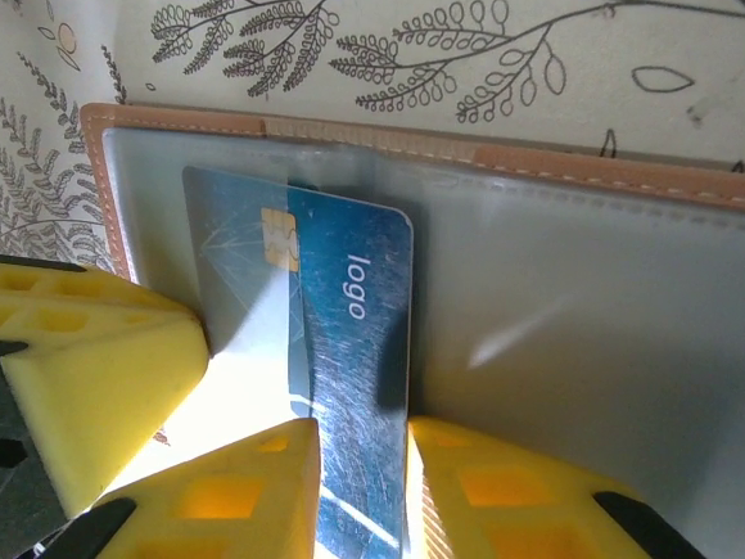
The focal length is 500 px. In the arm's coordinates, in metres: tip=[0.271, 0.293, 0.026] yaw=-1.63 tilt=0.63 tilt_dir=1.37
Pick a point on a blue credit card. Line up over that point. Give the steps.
Blue credit card: pixel (326, 289)
Going straight down, the gripper lands at: (386, 416)
Gap right in the picture: about -0.013 m
Gap up in the picture: about 0.024 m
Picture right, in the arm's axes = (cos(yaw), sin(yaw)) = (cos(-1.63), sin(-1.63)) = (-0.059, -0.998)
Picture up, in the arm's axes = (-sin(yaw), cos(yaw)) = (0.998, -0.059)
Move = gap right * picture right + gap up * picture up = -0.013 * (-0.059, -0.998) + 0.024 * (0.998, -0.059) = (0.025, 0.012) m
Target = tip + move = (0.271, 0.293) + (0.025, 0.012) = (0.296, 0.305) m
Length of the move = sqrt(0.025^2 + 0.012^2) = 0.028 m
Already lined up (within 0.02 m)? 0.028 >= 0.02, so no
